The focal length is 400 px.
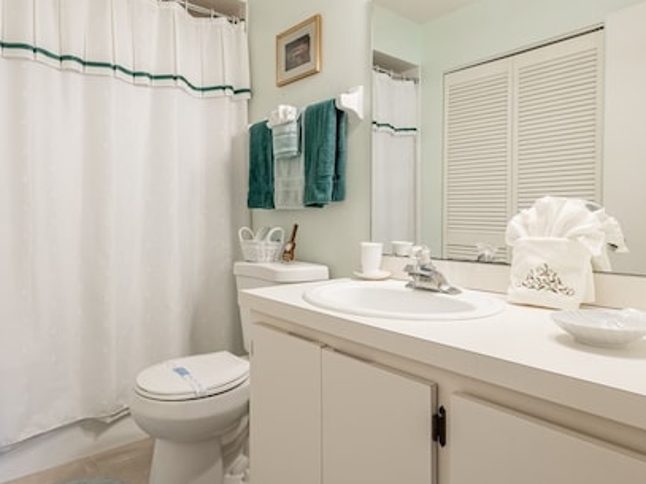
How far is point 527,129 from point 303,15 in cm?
114

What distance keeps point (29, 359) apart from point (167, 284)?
0.61 m

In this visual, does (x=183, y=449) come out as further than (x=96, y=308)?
No

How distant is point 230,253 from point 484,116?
1.36 metres

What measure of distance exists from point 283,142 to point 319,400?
3.74 feet

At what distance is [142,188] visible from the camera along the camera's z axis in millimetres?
1727

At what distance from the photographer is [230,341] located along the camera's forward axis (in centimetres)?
209

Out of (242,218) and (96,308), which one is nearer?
(96,308)

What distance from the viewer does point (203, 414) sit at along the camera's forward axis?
1.26 metres

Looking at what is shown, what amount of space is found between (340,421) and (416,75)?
3.72 feet

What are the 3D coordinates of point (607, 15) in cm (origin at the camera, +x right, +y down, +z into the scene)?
(67, -55, 102)

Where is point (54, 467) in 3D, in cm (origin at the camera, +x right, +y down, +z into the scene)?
(-111, 93, 156)

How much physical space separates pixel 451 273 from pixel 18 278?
158cm

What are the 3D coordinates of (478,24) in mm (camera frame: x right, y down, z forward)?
(467, -673, 1254)

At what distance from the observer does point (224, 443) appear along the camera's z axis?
154 cm

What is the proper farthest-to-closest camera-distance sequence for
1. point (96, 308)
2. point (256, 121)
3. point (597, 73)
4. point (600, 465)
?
point (256, 121), point (96, 308), point (597, 73), point (600, 465)

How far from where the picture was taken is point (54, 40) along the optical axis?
144cm

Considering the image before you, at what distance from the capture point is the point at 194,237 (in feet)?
6.32

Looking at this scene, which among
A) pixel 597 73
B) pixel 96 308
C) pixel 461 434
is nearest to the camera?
pixel 461 434

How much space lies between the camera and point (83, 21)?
4.95ft

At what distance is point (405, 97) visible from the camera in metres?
1.44

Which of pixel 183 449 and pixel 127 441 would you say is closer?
pixel 183 449

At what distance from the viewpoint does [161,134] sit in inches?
70.2
